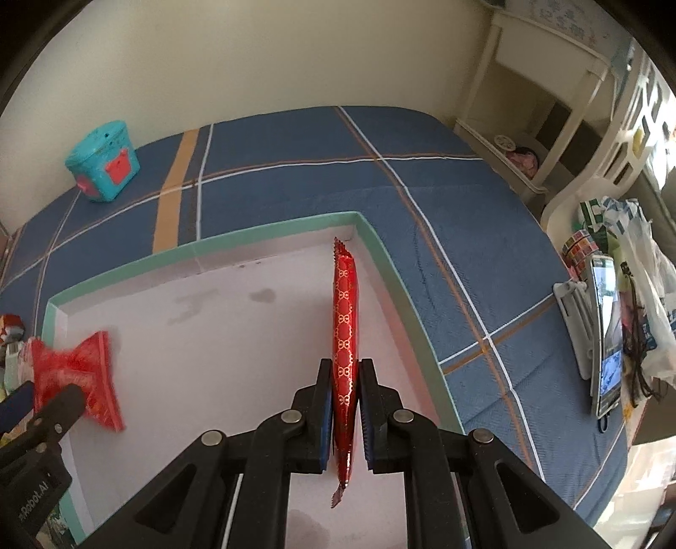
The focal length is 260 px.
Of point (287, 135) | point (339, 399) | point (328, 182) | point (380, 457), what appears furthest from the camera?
point (287, 135)

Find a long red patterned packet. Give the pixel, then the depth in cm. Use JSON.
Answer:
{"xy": [344, 321], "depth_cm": 10.0}

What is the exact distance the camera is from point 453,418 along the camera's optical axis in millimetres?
122

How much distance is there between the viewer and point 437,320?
0.179m

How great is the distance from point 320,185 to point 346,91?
0.787 ft

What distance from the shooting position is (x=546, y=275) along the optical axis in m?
0.222

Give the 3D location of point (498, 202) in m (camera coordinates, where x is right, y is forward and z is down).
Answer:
(0.194, 0.265, -0.118)

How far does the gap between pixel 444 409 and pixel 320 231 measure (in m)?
0.144

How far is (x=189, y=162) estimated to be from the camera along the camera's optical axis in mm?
234

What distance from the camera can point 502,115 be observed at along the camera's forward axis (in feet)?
1.298

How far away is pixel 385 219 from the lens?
217 mm

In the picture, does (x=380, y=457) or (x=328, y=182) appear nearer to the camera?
(x=380, y=457)

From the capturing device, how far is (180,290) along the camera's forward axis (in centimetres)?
16.5

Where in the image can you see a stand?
(576, 327)

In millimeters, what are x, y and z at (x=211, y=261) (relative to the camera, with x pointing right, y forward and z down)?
(-94, 170, -26)

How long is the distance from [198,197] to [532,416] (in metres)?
0.350

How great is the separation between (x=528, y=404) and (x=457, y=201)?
212 millimetres

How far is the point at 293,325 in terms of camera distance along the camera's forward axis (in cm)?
16.4

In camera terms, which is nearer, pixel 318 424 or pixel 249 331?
pixel 318 424
